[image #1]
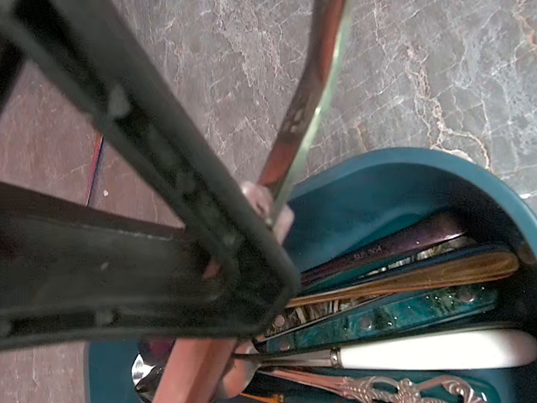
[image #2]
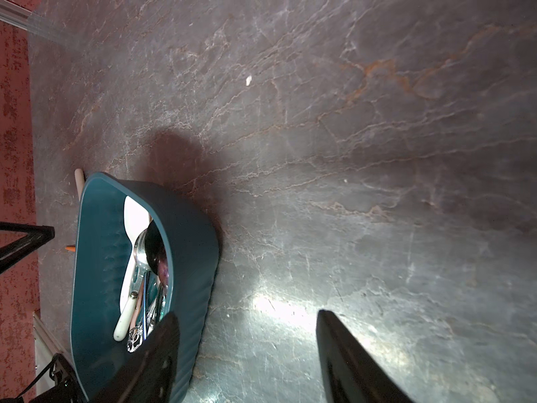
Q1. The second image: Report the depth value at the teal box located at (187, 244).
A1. 16.9 centimeters

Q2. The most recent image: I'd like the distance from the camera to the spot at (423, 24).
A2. 13.3 centimeters

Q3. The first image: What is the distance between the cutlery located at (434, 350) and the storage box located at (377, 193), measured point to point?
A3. 6.8 centimeters

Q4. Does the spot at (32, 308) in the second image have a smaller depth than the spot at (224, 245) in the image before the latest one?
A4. no

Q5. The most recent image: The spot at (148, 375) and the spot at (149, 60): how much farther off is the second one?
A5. 18.6 centimeters

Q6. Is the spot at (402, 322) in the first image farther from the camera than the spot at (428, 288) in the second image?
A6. yes

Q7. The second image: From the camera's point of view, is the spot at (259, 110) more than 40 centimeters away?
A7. no

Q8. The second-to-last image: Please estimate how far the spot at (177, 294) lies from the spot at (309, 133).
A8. 3.5 centimeters

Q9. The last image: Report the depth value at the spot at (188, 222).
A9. 18.1 centimeters

